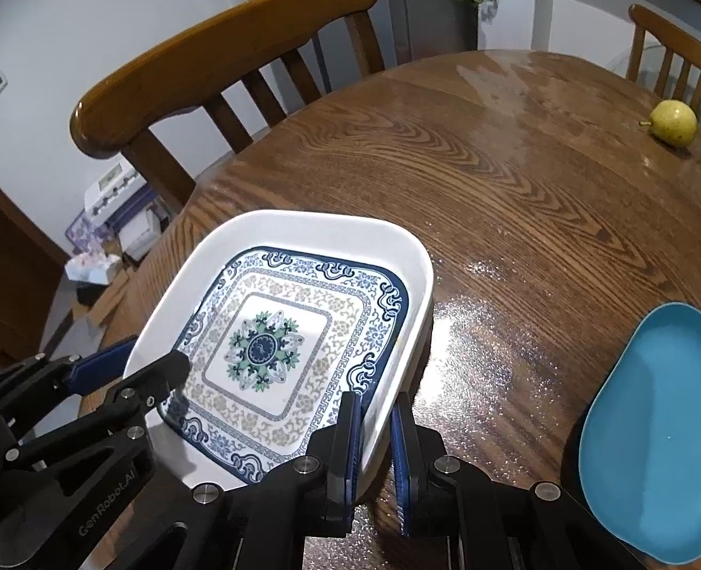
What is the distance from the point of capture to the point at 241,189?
25.8 cm

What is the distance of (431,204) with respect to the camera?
0.683 ft

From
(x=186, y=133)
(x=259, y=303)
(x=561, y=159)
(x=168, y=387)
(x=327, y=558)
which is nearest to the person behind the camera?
(x=327, y=558)

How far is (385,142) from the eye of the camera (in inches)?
9.99

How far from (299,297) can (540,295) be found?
0.430 ft

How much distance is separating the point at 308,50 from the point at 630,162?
1.342 metres

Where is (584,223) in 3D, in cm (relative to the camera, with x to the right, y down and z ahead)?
(15.6, -4.6, 18.0)

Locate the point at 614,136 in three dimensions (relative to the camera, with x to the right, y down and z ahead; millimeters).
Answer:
(258, -159, 227)

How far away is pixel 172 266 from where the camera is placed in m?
0.229

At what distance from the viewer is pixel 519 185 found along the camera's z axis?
20.6 cm

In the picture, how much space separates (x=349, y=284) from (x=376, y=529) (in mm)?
118

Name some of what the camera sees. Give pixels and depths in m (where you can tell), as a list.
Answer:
- wooden bench (536, 218): 0.188 m
- wooden chair (227, 47)

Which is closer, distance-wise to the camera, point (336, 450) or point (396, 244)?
point (336, 450)

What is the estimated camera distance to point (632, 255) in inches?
6.31

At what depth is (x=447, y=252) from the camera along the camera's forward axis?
18.6 centimetres

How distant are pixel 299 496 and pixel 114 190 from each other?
147.6 centimetres

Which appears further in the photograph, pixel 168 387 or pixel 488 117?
pixel 488 117

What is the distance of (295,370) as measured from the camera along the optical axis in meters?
0.146
